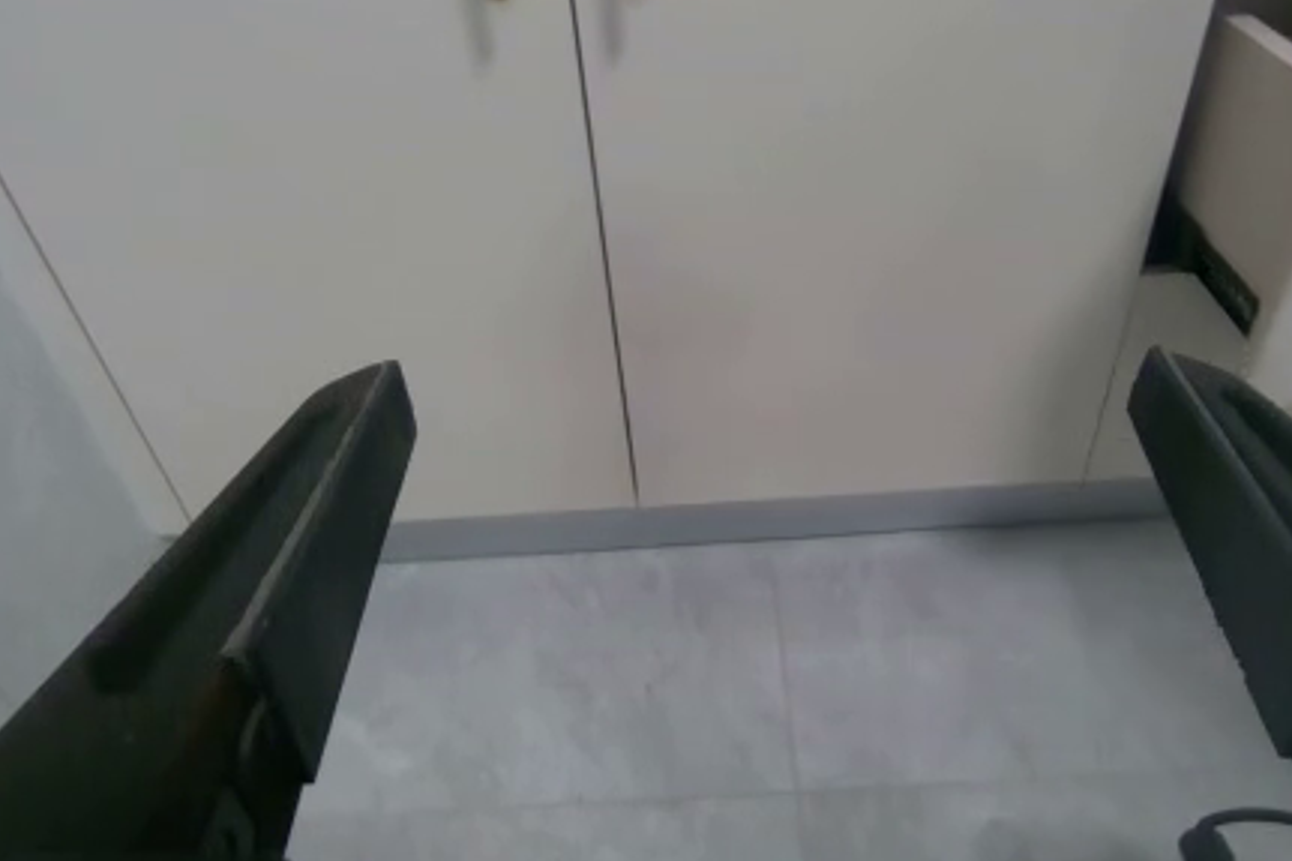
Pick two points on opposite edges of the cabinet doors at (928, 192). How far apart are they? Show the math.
Real span: about 40.7 cm
Edges: (601, 192), (1158, 192)
Apparent span = 1158 - 601 = 557 px
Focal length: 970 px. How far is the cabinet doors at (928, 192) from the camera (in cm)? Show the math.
Distance from the camera = focal length * real span / apparent span = 970 * 40.7 / 557 = 70.9 cm
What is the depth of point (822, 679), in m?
0.88
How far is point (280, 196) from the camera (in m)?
0.67
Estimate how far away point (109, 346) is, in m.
0.73
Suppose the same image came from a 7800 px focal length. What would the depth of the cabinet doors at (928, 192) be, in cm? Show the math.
Distance from the camera = focal length * real span / apparent span = 7800 * 40.7 / 557 = 569.9 cm
